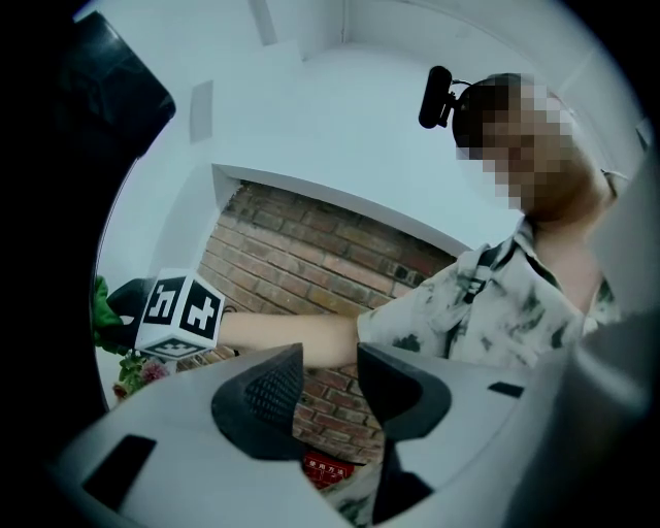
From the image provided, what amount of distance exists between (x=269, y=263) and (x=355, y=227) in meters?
0.32

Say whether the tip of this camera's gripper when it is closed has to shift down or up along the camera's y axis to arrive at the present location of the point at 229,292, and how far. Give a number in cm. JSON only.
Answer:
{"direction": "down", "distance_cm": 4.7}

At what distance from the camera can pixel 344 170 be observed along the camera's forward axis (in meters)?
0.38

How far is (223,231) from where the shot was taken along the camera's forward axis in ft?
1.79

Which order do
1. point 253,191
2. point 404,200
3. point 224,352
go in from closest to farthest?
1. point 404,200
2. point 224,352
3. point 253,191

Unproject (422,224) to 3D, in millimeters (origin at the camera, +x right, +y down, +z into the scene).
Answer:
(236, -104, 358)

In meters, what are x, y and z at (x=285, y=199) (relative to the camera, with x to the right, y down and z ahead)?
(-0.169, -0.246, 0.547)

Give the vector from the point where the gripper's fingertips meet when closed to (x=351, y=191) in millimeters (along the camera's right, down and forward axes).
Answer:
(46, -240, 261)

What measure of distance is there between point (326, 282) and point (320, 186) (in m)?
0.29

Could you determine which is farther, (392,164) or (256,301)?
(256,301)

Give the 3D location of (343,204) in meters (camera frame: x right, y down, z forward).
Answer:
(0.041, -0.178, 0.440)

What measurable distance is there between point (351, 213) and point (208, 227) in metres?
0.57

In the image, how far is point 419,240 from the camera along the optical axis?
19.30 inches

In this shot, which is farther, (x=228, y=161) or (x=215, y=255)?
(x=215, y=255)

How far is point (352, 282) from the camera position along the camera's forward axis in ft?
1.60

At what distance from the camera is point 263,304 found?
492mm

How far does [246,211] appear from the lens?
0.55 meters

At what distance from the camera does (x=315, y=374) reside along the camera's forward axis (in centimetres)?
44.7

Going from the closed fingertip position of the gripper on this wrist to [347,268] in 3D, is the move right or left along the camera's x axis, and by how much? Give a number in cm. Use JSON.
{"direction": "right", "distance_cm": 4.7}

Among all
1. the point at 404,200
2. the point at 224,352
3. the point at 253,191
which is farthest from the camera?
the point at 253,191

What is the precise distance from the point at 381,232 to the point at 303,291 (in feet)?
1.06

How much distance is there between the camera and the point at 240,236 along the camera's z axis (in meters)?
0.54

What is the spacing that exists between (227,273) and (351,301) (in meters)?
0.46

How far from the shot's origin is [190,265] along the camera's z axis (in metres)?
0.49

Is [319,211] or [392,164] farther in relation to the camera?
[319,211]

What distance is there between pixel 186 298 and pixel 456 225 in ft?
1.79

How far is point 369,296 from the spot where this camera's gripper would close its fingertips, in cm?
38.9
